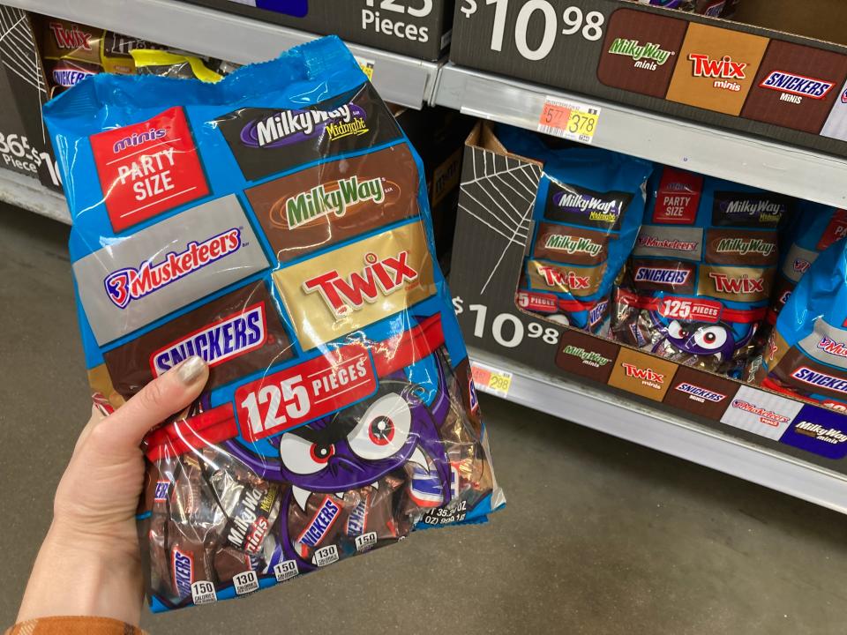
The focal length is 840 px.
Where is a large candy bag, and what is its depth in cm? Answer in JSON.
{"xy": [270, 316], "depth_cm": 52.0}
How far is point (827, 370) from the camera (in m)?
0.666
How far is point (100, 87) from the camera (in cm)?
53.6
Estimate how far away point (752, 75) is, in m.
0.566
